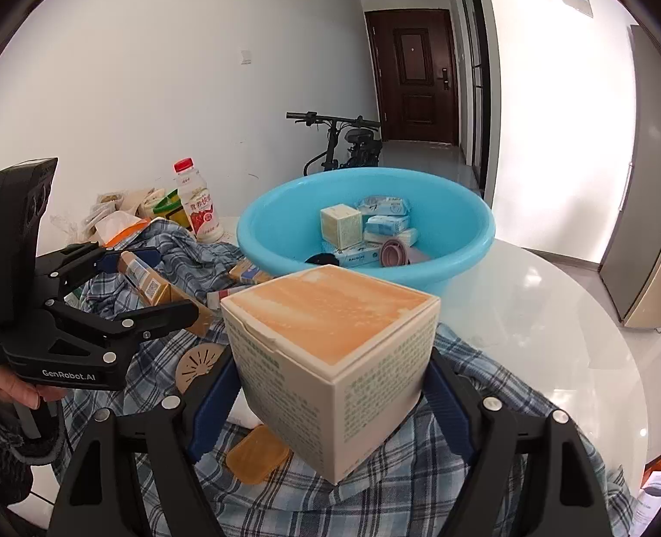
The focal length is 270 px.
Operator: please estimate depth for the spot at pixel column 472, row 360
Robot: Approx. 8.6 in.
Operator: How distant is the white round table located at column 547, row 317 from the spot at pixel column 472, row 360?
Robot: Approx. 7.0 in.
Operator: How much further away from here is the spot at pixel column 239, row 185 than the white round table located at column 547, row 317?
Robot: Approx. 38.5 in.
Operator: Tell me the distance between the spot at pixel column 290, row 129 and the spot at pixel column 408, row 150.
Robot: Approx. 92.1 in.
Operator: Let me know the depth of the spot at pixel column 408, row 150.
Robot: Approx. 131.3 in.
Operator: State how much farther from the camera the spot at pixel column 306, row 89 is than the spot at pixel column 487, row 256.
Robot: Approx. 49.6 in.
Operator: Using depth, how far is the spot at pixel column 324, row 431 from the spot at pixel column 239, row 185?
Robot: Approx. 53.3 in.
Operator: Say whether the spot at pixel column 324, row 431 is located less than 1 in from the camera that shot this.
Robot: No.
